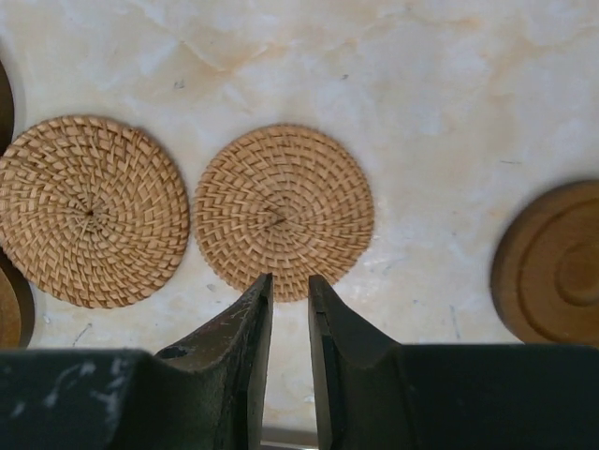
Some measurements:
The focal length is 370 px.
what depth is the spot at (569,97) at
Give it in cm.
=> Around 19.8 cm
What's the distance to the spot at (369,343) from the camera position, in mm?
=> Around 77 mm
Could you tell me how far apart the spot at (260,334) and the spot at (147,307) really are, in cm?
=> Around 13.7 cm
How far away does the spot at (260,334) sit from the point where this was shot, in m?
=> Around 0.106 m
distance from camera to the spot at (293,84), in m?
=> Around 0.192 m
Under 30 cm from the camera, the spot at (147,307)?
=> Yes
